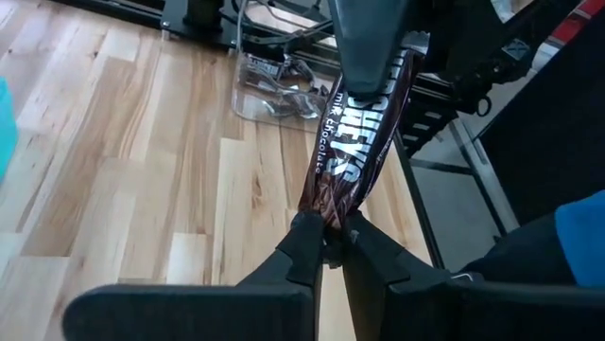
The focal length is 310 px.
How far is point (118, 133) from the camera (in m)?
0.38
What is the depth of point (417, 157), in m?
2.03
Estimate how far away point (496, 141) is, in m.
2.18
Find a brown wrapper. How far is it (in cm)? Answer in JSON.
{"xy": [357, 126], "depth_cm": 10.7}
